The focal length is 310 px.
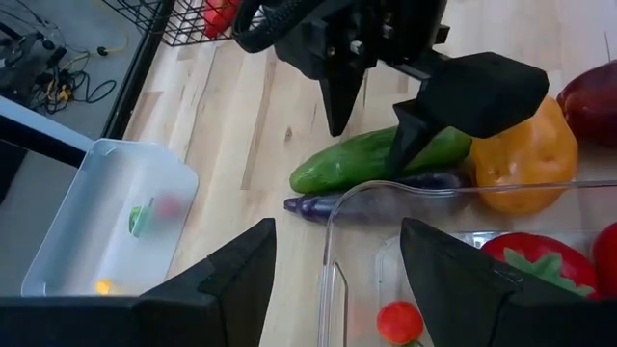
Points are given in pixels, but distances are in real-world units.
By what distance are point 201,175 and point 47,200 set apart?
6.783 feet

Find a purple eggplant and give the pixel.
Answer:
(386,196)

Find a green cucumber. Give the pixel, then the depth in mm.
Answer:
(371, 159), 272 mm

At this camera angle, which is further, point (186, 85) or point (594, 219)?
point (186, 85)

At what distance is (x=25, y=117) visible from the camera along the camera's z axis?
4.453 feet

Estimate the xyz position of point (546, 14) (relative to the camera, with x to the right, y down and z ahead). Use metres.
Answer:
(0.227, -0.156, 0.299)

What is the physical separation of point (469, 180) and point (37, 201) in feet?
8.008

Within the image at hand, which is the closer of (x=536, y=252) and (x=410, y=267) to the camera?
(x=410, y=267)

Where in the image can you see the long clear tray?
(333,245)

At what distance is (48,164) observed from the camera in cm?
198.7

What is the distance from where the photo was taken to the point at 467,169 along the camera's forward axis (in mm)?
254

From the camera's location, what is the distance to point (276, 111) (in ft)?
1.228

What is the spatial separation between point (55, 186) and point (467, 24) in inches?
91.40

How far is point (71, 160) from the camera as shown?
158.7 centimetres

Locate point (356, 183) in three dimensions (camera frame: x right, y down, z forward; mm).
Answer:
(40, 6, 280)

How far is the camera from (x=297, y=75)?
38.3 cm

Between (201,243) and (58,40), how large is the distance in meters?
3.326

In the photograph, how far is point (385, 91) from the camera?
33.2cm

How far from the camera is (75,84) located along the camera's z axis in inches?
90.46

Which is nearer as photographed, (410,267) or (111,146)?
(410,267)

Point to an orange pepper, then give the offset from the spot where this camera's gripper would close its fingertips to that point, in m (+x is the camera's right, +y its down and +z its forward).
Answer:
(525, 155), offset (0.134, -0.033, 0.098)
